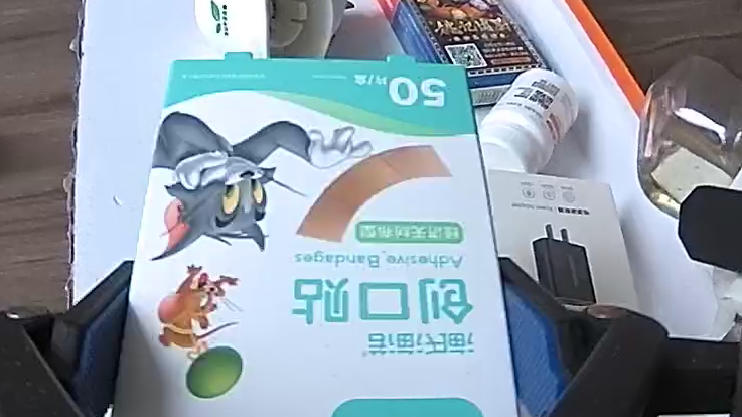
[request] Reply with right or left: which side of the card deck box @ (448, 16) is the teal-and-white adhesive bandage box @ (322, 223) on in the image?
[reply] Left.
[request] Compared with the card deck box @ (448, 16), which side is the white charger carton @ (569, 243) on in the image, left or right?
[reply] Right.
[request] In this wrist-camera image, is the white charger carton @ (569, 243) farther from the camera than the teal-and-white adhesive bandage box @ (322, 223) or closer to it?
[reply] Farther.
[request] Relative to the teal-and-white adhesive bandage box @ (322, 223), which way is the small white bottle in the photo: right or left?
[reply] Right.
